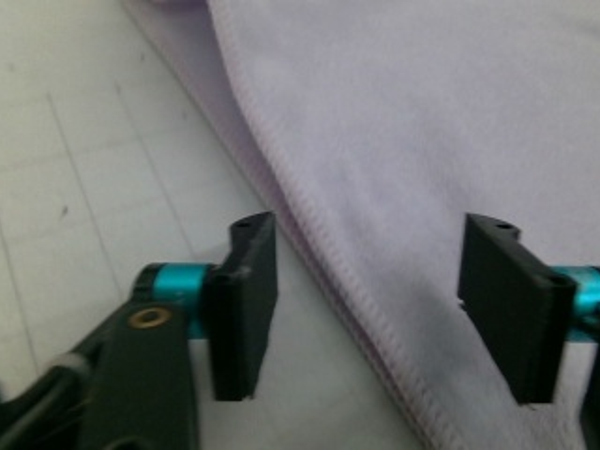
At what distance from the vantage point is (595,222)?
149 mm

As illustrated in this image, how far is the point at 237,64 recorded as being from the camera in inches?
5.37

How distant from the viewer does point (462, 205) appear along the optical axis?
127 millimetres

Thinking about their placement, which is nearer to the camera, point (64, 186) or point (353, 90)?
point (64, 186)

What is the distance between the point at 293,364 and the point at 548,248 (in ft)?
0.306

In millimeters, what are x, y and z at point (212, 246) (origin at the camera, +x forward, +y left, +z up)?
(114, 24, -6)

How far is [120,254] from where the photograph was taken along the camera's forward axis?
10.8cm

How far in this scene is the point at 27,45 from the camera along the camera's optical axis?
0.466 feet

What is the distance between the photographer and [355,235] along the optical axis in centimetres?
11.4

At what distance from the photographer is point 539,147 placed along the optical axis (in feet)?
0.546

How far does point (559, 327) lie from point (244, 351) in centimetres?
5.4

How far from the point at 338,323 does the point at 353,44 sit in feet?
0.401

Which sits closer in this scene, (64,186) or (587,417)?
(587,417)

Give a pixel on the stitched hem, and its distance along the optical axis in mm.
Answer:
[327, 254], 116 mm

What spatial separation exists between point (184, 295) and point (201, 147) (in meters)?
0.068

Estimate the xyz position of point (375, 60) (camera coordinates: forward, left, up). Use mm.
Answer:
(170, -32, 69)

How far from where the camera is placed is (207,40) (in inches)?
6.36

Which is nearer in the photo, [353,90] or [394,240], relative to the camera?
[394,240]
